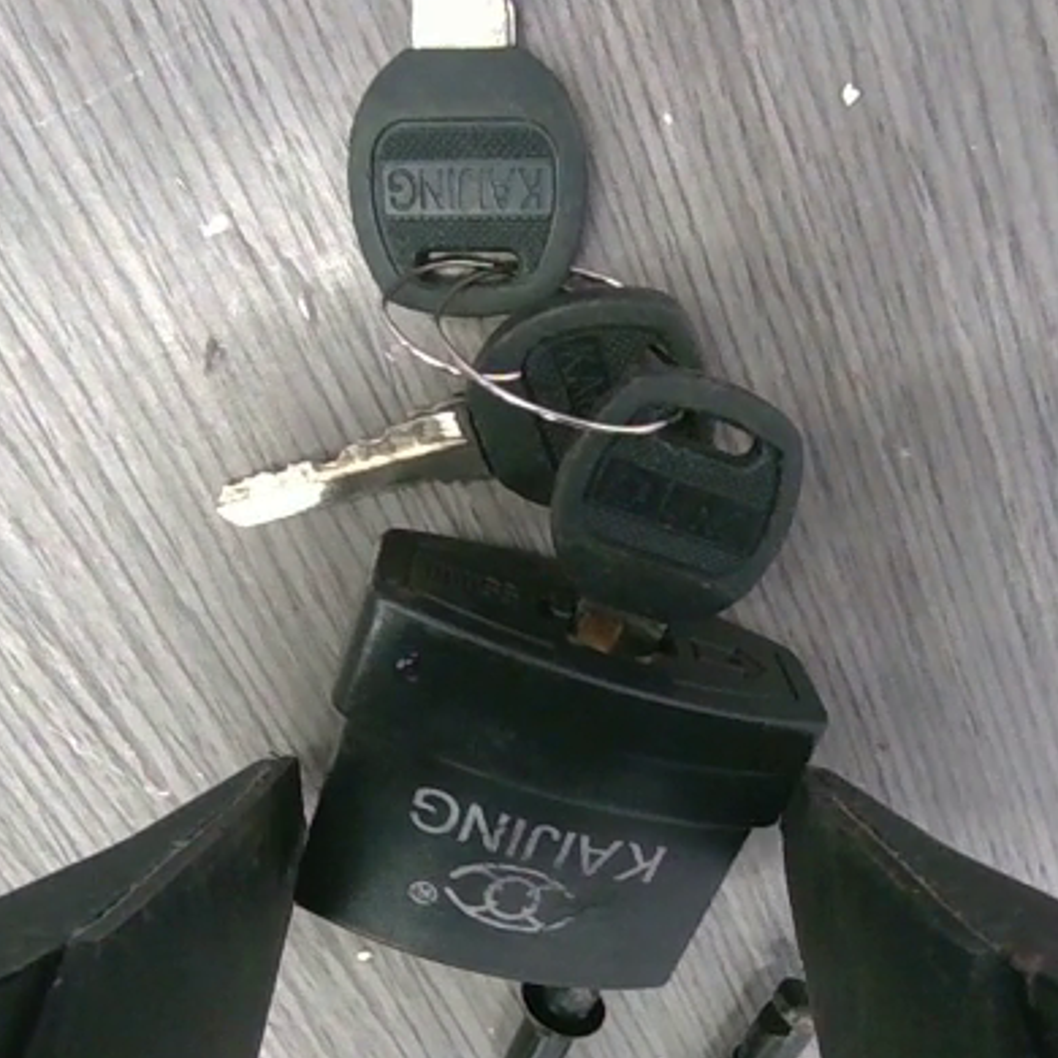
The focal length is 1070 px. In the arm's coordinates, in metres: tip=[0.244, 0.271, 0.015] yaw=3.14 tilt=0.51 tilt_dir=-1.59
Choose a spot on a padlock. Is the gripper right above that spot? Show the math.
Padlock: at (549, 788)
Where the gripper would land: (539, 785)
Offset right in the picture ~ 0.002 m
Offset up in the picture ~ 0.011 m
Picture right, in the arm's axes = (cos(yaw), sin(yaw)) = (cos(3.14), sin(3.14)) = (-1.000, 0.002)
Picture up, in the arm's axes = (-sin(yaw), cos(yaw)) = (-0.002, -1.000)
Move = offset right * picture right + offset up * picture up = 0.002 * (-1.000, 0.002) + 0.011 * (-0.002, -1.000) = (-0.002, -0.011) m
Goal = tip + move = (0.244, 0.271) + (-0.002, -0.011) = (0.242, 0.260) m
Distance to move = sqrt((-0.002)**2 + (-0.011)**2) = 0.011 m
Lined up (within 0.02 m)? 0.011 < 0.02, so yes
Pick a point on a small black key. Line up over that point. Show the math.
Small black key: at (668, 522)
Where the gripper would land: (539, 785)
Offset right in the picture ~ 0.015 m
Offset up in the picture ~ 0.041 m
Picture right, in the arm's axes = (cos(yaw), sin(yaw)) = (cos(3.14), sin(3.14)) = (-1.000, 0.002)
Picture up, in the arm's axes = (-sin(yaw), cos(yaw)) = (-0.002, -1.000)
Move = offset right * picture right + offset up * picture up = 0.015 * (-1.000, 0.002) + 0.041 * (-0.002, -1.000) = (-0.015, -0.041) m
Goal = tip + move = (0.244, 0.271) + (-0.015, -0.041) = (0.229, 0.230) m
Distance to move = sqrt((-0.015)**2 + (-0.041)**2) = 0.044 m
Lined up before the move (within 0.02 m)? 0.044 >= 0.02, so no
